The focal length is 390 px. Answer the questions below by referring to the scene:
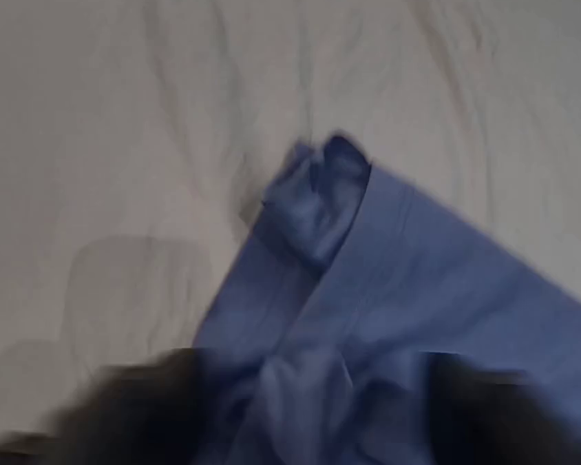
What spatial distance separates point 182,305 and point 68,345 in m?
0.046

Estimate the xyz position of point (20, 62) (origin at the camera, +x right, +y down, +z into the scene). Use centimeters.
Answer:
(-13.3, -7.7, 15.0)

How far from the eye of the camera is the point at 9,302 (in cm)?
12.2

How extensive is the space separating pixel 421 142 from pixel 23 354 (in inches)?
8.24

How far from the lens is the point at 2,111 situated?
140 millimetres

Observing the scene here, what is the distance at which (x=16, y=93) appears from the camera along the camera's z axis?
0.475 ft

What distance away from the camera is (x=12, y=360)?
0.117 meters

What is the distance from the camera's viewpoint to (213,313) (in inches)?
5.66

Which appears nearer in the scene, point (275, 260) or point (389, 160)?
point (275, 260)

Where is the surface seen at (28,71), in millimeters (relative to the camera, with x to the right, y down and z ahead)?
(-126, -71, 149)

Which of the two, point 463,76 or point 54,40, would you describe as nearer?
point 54,40

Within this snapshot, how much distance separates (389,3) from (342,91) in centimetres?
10.7

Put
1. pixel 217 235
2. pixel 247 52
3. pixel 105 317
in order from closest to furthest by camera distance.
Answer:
pixel 105 317, pixel 217 235, pixel 247 52

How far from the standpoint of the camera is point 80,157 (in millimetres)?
147

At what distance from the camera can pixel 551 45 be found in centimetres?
31.7

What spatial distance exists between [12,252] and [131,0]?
0.474 ft

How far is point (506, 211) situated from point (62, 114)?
0.233 metres

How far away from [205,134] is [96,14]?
0.096 metres

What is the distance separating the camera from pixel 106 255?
0.139 meters

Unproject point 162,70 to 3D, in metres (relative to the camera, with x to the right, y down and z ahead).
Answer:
(-0.062, -0.075, 0.170)

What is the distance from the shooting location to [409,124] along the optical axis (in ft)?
0.664

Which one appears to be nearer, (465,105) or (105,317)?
(105,317)

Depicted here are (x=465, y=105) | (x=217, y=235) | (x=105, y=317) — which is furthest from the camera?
(x=465, y=105)
